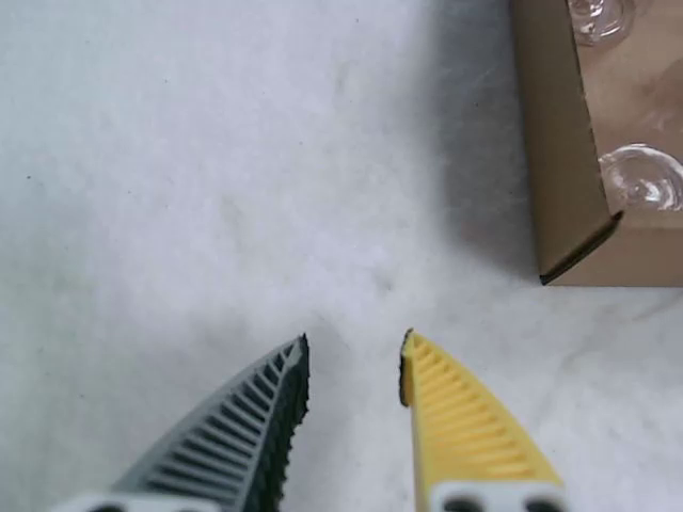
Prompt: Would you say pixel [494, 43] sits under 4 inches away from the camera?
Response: no

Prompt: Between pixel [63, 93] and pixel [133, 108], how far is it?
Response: 1.0 inches

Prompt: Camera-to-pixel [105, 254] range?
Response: 6.3 inches

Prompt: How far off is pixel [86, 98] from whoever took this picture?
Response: 6.8 inches

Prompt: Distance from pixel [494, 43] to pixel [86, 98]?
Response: 5.8 inches

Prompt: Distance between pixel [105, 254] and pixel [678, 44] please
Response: 8.2 inches

